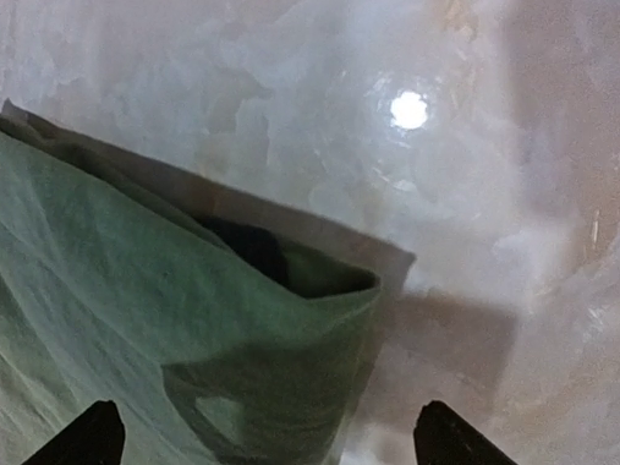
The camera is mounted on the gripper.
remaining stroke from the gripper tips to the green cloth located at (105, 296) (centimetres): 2.9
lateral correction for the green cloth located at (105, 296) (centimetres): left: 4.6
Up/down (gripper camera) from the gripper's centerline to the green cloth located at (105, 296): up
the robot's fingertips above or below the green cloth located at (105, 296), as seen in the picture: below
